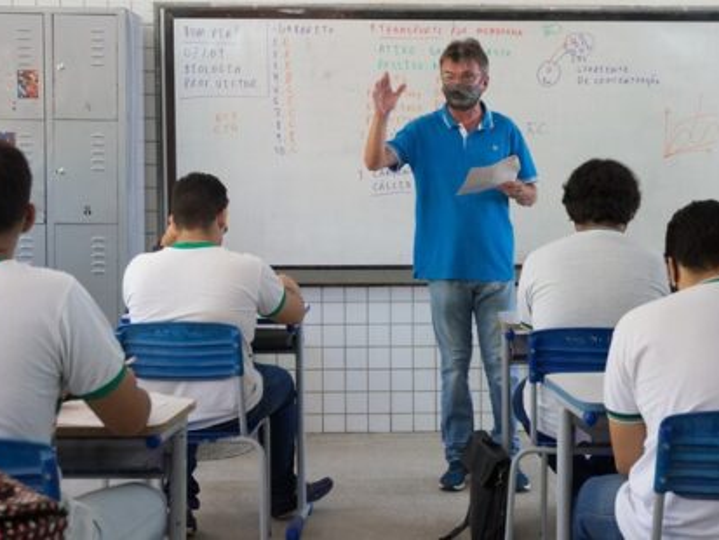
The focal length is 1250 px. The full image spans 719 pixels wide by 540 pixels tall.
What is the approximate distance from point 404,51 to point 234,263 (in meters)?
2.21

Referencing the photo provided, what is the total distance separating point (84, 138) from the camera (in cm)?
559

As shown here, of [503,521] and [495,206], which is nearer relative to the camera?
[503,521]

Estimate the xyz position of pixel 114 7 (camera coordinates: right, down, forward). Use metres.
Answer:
(-1.09, -1.17, 5.70)

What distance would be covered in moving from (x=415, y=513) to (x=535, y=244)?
5.60ft

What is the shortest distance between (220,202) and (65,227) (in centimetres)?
189

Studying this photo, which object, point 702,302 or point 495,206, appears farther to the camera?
point 495,206

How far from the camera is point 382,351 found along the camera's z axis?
19.8 feet

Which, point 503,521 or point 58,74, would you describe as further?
point 58,74

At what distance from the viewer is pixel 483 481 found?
3744 millimetres

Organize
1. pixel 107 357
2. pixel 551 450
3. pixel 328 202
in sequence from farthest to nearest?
pixel 328 202 → pixel 551 450 → pixel 107 357

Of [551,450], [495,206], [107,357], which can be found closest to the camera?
[107,357]

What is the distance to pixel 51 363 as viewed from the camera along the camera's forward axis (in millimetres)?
2335

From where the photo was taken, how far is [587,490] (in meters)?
2.93

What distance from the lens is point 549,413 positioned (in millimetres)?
3697

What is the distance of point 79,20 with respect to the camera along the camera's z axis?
5552mm

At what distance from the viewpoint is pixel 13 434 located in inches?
91.7

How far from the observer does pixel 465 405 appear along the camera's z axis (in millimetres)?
4865

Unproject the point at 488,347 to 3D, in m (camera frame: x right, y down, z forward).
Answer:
(0.50, 0.30, 4.87)

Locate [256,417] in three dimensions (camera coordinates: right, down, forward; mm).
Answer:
(-326, 469, 4029)

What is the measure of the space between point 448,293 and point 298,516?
1.03 m

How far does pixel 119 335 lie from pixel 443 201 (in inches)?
61.3

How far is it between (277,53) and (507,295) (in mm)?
1705
